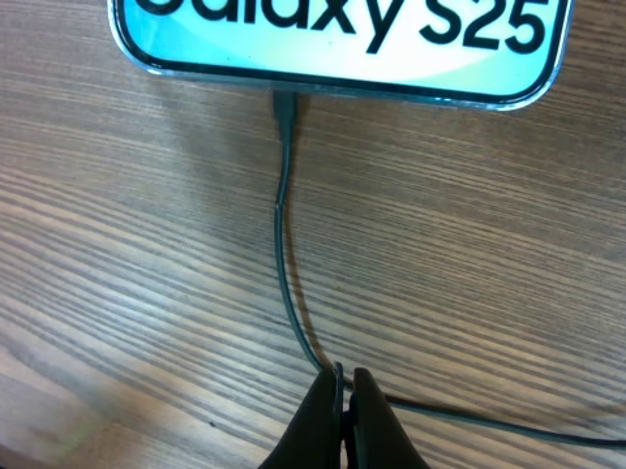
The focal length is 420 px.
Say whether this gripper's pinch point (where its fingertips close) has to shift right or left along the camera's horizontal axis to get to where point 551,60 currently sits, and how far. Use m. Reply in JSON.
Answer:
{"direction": "right", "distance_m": 0.025}

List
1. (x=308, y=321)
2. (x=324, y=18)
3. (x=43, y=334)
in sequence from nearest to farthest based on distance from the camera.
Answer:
1. (x=324, y=18)
2. (x=308, y=321)
3. (x=43, y=334)

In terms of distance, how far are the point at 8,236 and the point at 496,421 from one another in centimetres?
31.4

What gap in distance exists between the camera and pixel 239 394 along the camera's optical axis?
9.91 inches

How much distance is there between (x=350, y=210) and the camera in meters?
0.207

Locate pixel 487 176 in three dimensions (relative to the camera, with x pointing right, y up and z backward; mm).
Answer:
(78, 26, -182)

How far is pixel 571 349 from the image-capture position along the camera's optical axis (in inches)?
7.25

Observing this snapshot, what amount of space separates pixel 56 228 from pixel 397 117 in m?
0.219

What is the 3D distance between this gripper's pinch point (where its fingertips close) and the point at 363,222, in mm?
120

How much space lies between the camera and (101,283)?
0.886 feet

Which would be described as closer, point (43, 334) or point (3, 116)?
point (3, 116)

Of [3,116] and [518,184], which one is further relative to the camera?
[3,116]

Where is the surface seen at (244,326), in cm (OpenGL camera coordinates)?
(-3.8, -5.2, -24.1)

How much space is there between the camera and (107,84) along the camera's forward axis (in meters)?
0.240

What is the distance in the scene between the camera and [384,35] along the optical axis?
0.063m

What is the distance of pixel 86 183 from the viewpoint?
258mm

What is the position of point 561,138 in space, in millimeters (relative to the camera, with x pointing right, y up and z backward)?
(105, 40, -169)

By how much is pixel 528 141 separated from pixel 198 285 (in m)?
0.186

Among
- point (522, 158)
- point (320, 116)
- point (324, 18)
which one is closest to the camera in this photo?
point (324, 18)

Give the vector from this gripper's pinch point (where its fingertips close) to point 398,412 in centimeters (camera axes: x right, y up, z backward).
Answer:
(3.8, -5.9, -12.5)

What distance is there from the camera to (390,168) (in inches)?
7.73

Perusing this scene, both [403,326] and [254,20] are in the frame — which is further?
[403,326]

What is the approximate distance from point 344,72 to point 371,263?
151 millimetres

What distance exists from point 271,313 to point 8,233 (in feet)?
0.618

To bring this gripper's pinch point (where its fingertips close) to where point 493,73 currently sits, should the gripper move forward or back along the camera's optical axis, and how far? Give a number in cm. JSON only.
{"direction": "back", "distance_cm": 3.9}

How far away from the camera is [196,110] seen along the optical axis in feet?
0.735
